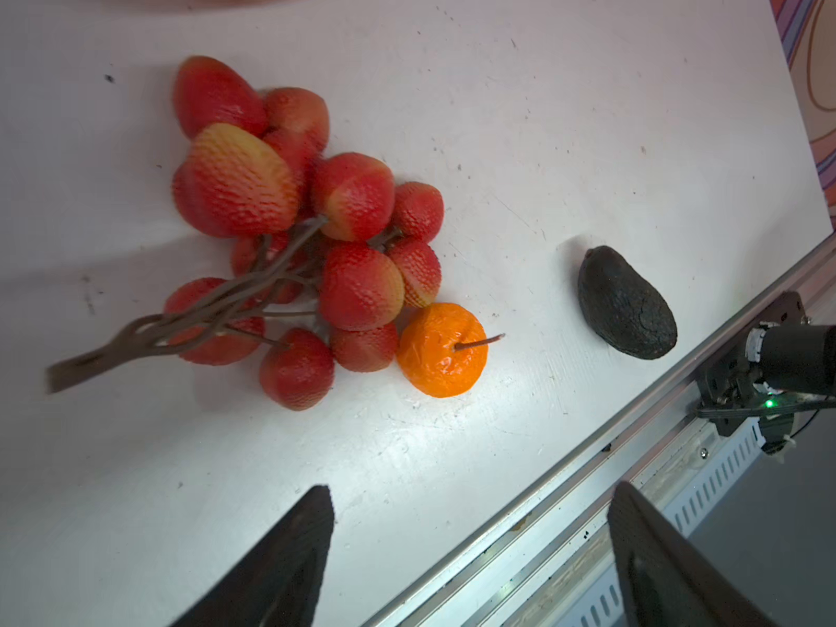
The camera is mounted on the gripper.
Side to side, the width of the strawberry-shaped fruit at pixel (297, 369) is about 3.3cm.
